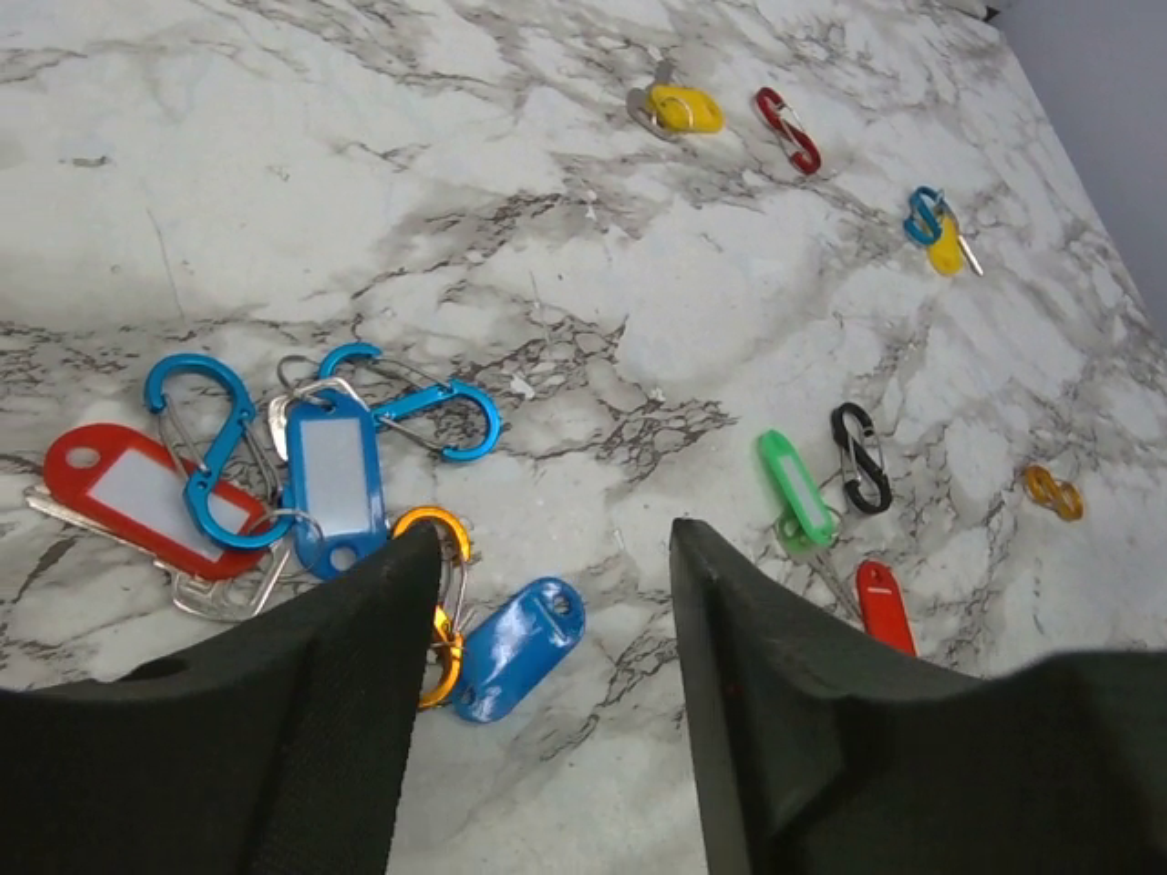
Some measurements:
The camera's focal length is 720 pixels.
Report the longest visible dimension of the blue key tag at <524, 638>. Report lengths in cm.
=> 4.8 cm
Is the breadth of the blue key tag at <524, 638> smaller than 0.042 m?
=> yes
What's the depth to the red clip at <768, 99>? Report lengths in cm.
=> 37.3 cm
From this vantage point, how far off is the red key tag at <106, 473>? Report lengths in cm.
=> 15.5 cm
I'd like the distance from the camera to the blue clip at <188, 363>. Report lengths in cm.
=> 17.1 cm
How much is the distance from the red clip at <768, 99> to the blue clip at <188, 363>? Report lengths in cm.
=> 32.2 cm
